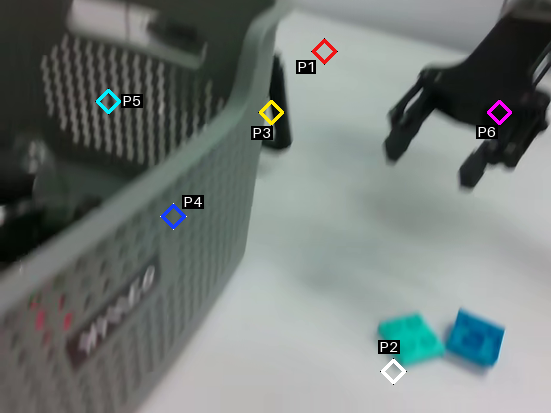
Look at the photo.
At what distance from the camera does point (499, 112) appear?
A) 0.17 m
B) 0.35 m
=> B) 0.35 m
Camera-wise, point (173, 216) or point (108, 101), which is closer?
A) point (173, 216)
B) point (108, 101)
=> A) point (173, 216)
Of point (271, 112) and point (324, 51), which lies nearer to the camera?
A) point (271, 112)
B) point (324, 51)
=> A) point (271, 112)
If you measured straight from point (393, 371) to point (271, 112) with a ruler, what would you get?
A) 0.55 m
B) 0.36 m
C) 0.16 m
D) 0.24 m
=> D) 0.24 m
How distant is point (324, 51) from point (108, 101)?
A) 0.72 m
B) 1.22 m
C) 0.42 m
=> C) 0.42 m
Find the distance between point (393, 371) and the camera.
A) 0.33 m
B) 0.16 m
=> A) 0.33 m
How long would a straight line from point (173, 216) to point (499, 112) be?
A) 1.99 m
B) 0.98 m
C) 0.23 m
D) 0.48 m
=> C) 0.23 m
